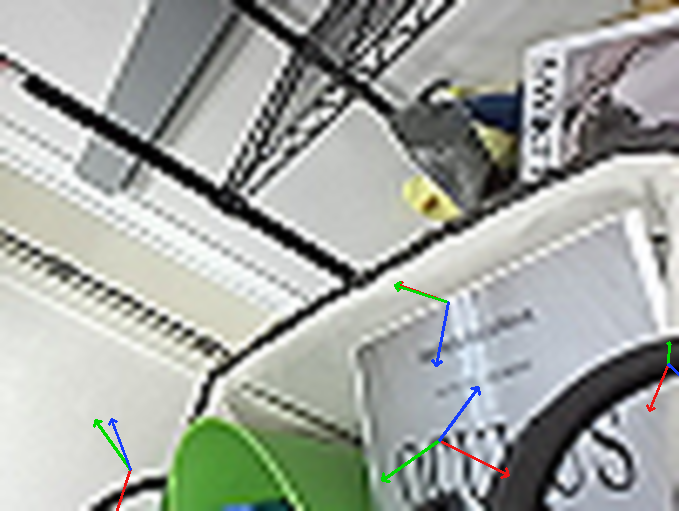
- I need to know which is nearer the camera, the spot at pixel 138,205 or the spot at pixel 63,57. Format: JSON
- {"answer": "spot at pixel 63,57"}
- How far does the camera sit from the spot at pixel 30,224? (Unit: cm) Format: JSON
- {"answer_cm": 272}
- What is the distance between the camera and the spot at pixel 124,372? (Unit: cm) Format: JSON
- {"answer_cm": 291}
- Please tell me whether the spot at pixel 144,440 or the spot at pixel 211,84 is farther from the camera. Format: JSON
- {"answer": "spot at pixel 144,440"}
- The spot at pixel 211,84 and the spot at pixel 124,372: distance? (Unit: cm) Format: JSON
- {"answer_cm": 208}
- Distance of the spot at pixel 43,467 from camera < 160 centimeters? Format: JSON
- {"answer": false}
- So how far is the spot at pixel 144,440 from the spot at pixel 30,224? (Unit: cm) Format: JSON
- {"answer_cm": 114}
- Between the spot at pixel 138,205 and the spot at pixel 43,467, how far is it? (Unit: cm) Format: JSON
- {"answer_cm": 163}
